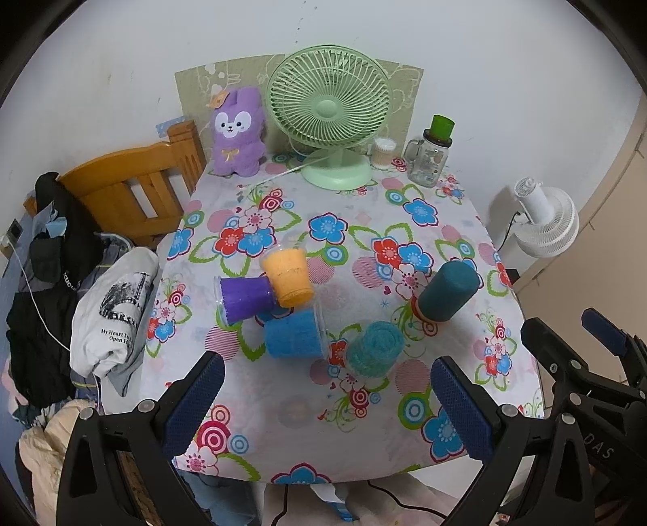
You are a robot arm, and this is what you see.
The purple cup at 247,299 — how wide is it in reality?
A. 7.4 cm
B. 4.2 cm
A.

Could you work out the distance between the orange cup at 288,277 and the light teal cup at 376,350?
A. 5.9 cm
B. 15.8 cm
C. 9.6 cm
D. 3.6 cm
B.

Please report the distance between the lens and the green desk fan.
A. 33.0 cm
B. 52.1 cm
A.

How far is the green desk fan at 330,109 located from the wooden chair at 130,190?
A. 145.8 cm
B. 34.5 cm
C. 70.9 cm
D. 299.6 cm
C.

